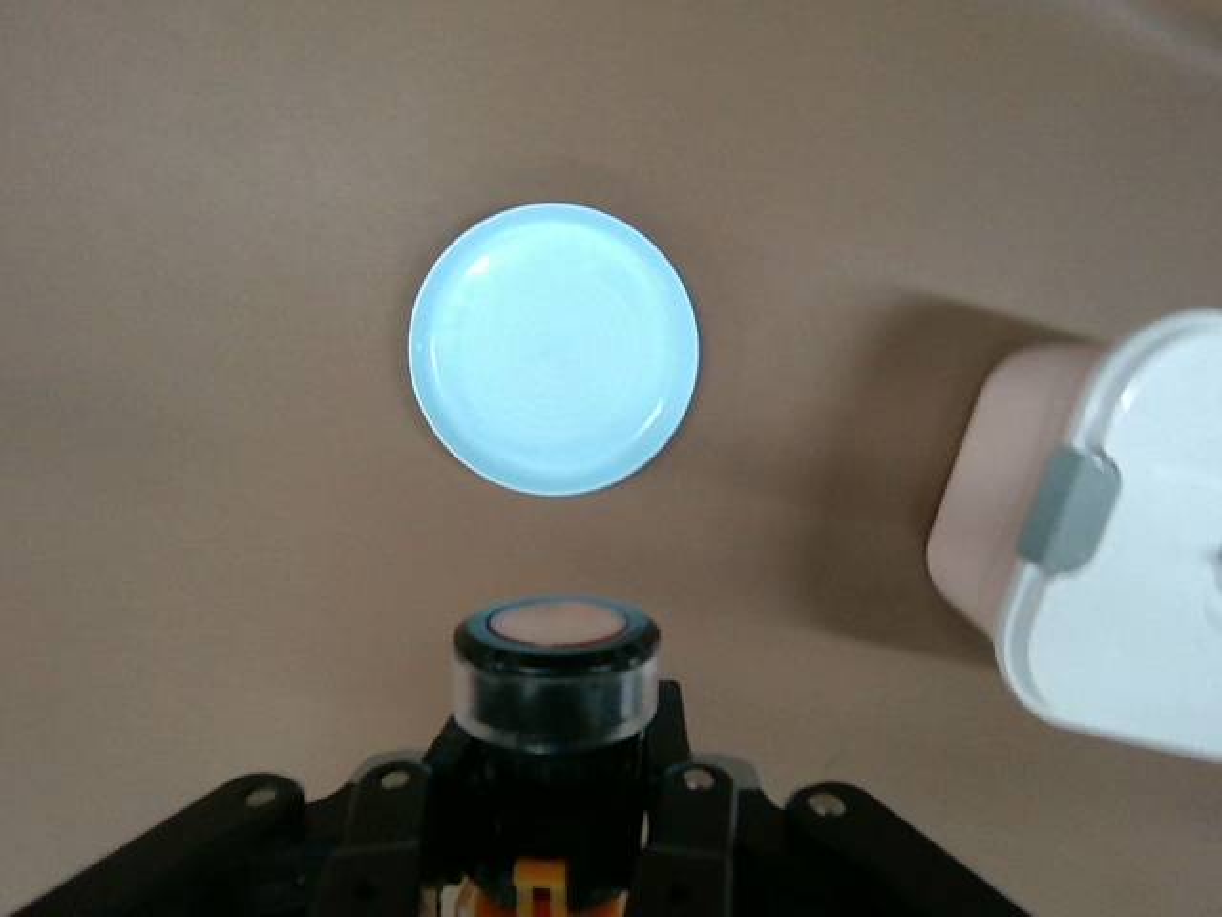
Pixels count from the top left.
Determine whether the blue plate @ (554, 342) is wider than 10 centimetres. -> yes
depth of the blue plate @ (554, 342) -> Around 48.7 centimetres.
